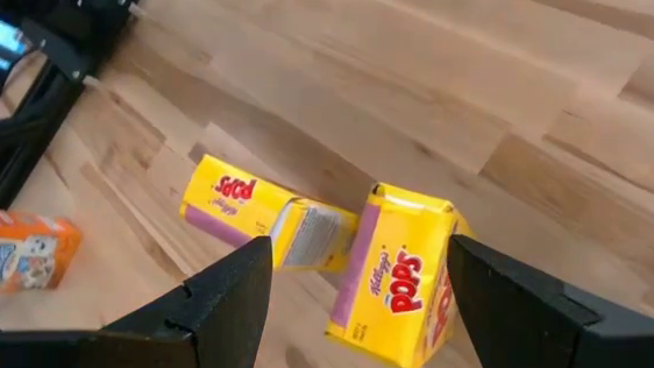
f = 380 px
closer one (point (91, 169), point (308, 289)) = point (308, 289)
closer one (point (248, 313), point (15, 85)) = point (248, 313)
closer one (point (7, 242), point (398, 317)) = point (398, 317)
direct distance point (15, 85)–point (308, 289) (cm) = 56
